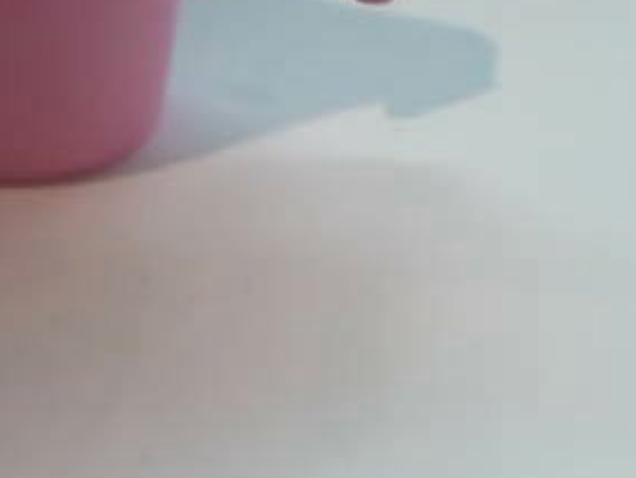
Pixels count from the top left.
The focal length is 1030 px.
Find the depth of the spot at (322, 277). 30.9 cm
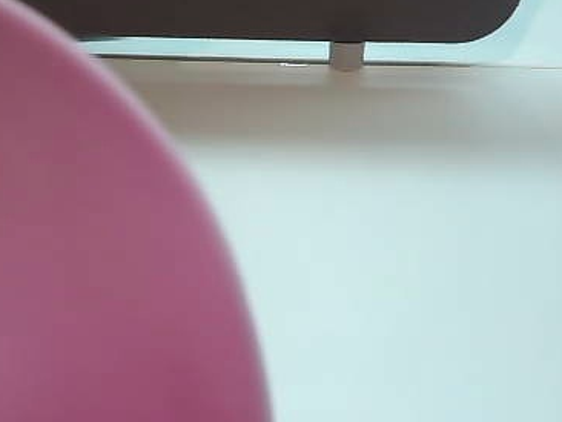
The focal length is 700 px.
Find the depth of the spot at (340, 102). 46.3 cm
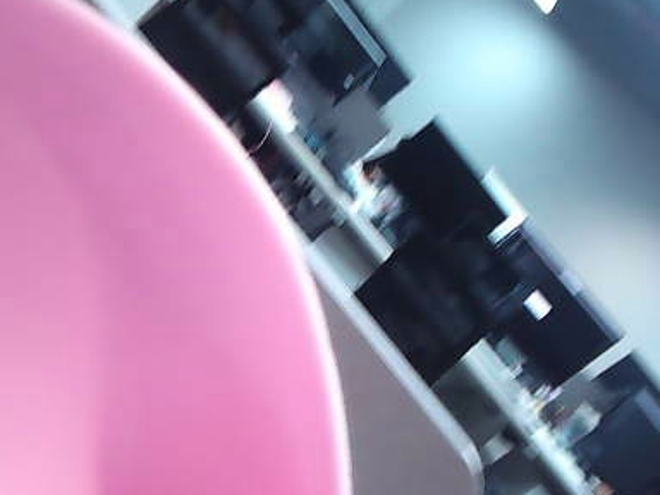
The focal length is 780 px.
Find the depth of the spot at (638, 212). 477.5 cm
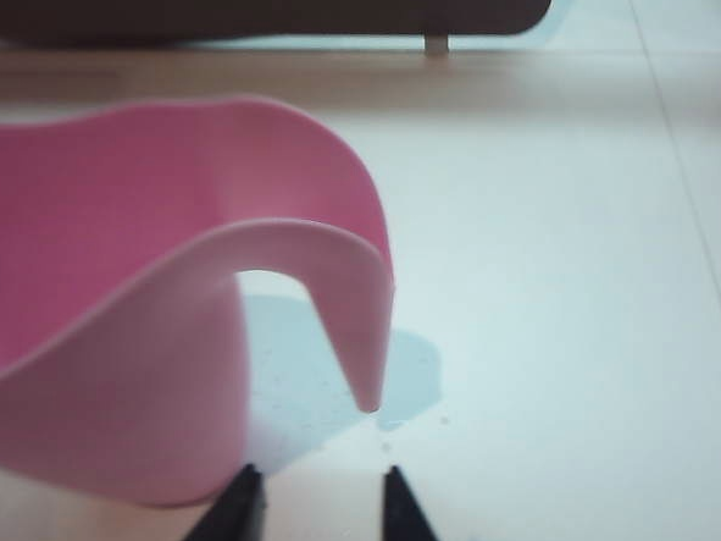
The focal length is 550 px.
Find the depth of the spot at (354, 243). 16.7 cm
